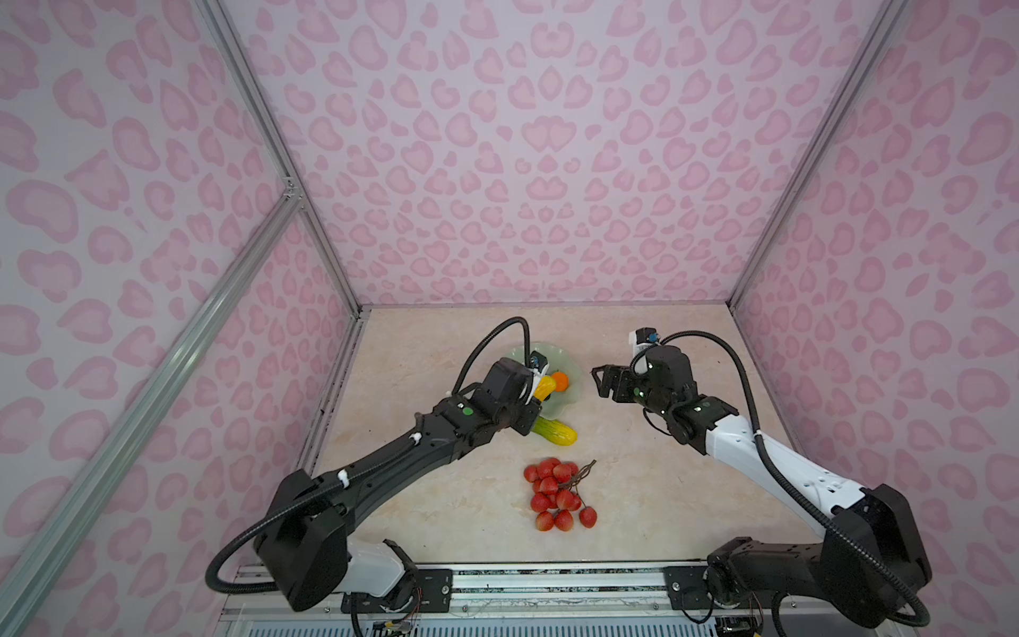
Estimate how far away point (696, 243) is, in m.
1.110
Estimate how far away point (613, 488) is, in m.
0.875
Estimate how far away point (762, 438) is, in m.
0.537
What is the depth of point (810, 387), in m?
0.968
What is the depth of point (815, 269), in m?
0.944
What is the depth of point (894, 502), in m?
0.426
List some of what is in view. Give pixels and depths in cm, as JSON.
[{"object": "aluminium base rail", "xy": [615, 591], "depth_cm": 75.8}]
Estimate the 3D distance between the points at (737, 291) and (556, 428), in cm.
73.9
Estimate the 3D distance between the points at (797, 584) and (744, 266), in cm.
88.6
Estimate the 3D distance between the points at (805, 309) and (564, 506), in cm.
75.8
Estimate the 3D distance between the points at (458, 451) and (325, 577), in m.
0.205
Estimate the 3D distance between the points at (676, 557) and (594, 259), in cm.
75.8
